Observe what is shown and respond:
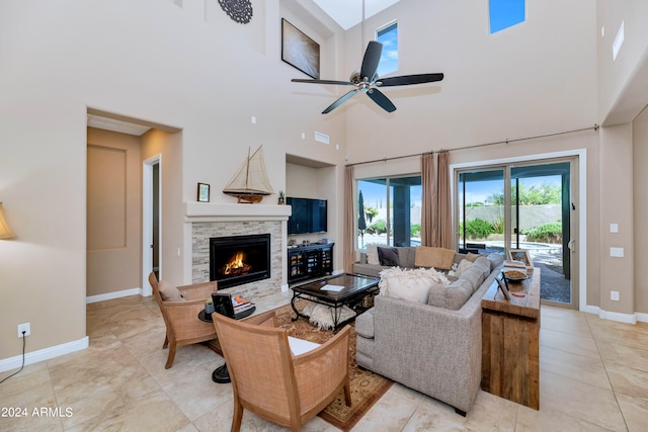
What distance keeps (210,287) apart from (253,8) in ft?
16.7

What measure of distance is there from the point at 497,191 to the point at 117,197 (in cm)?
696

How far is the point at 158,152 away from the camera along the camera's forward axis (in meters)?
4.56

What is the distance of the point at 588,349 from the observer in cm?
297

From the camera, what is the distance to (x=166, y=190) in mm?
4344

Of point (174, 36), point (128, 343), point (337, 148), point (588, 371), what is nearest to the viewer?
point (588, 371)

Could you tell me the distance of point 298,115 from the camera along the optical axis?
571cm

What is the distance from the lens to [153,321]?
379cm

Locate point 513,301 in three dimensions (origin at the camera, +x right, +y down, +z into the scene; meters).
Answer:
(1.56, 0.71, 2.20)

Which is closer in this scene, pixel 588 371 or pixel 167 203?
pixel 588 371

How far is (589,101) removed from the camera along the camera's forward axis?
403 centimetres

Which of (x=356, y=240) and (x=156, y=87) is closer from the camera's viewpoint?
(x=156, y=87)

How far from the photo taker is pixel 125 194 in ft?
16.2

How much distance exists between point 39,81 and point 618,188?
7.21 meters

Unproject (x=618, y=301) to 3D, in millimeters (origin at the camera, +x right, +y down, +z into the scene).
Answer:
(4110, 1202, 3738)

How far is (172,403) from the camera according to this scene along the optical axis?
7.03 feet

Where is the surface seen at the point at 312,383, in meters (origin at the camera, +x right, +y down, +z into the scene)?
(-0.07, 1.06, 1.68)

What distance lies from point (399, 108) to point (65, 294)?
6342mm

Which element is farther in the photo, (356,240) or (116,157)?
(356,240)

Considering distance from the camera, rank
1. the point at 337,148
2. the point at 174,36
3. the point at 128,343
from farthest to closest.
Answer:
1. the point at 337,148
2. the point at 174,36
3. the point at 128,343

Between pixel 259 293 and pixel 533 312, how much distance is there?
13.3 ft

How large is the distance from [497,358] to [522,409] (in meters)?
0.35

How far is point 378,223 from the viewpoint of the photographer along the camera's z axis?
6.61 m
